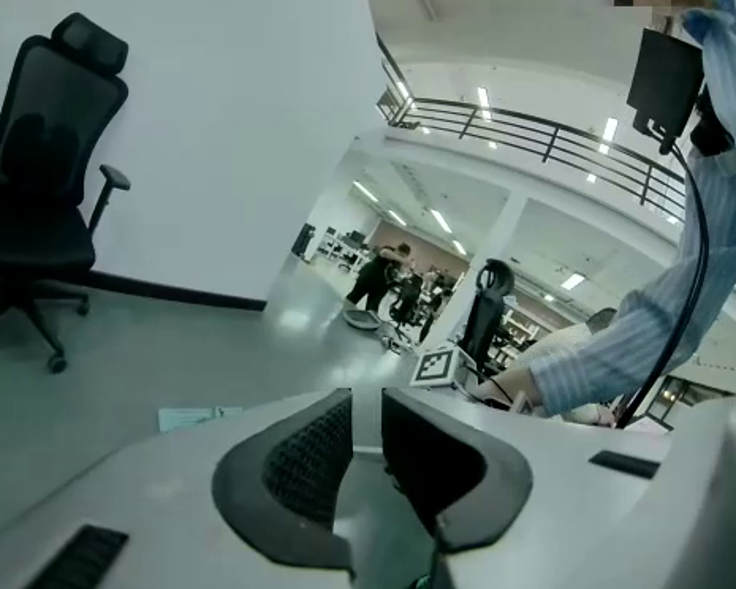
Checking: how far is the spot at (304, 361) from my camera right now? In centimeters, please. 169
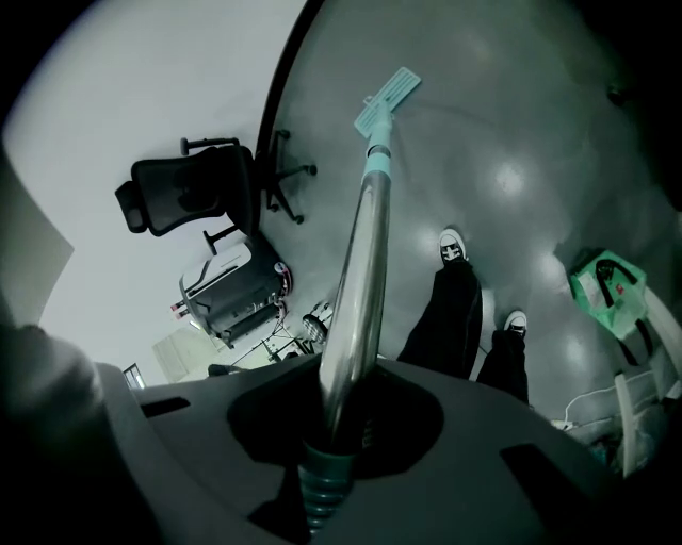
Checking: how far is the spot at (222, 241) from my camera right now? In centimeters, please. 156
